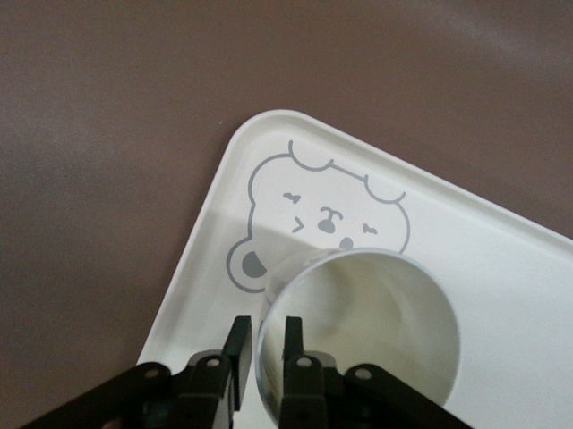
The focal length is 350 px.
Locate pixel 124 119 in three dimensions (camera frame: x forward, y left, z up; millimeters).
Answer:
(191, 91, 55)

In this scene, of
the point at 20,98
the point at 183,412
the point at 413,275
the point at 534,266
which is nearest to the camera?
the point at 183,412

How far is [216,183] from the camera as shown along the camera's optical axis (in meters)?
0.185

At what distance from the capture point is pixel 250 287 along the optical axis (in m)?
0.198

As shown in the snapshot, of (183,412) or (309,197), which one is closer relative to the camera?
(183,412)

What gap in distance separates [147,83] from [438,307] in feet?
0.617

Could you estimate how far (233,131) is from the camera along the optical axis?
20.1 cm

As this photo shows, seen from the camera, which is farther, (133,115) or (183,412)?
(133,115)

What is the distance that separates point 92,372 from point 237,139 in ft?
0.488

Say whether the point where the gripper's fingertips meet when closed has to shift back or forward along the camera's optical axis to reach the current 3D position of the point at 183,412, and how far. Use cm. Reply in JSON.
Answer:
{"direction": "back", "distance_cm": 7.5}

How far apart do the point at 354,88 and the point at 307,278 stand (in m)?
0.120

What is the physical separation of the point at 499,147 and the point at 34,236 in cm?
28.5

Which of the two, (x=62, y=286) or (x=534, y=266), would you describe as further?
(x=534, y=266)

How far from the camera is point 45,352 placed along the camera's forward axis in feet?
0.600

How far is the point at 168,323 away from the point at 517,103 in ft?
0.857

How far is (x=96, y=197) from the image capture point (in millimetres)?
188

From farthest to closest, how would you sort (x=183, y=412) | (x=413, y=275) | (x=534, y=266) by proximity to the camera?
1. (x=534, y=266)
2. (x=413, y=275)
3. (x=183, y=412)

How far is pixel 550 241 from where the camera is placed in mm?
228

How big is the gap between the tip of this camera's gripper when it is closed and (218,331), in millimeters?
42

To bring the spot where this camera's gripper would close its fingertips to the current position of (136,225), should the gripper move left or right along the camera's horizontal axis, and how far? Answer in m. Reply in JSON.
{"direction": "left", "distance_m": 0.074}

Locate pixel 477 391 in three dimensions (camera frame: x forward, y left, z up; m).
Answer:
(0.223, -0.122, -0.113)

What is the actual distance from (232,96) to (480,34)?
17.0 centimetres

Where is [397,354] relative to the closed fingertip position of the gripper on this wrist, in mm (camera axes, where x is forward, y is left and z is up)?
(0, -62, -3)

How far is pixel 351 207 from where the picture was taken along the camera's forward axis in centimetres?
20.8

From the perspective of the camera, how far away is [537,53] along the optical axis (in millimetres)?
235

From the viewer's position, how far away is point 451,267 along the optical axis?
220 millimetres

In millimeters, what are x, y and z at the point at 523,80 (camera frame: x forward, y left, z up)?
(233, -158, 93)
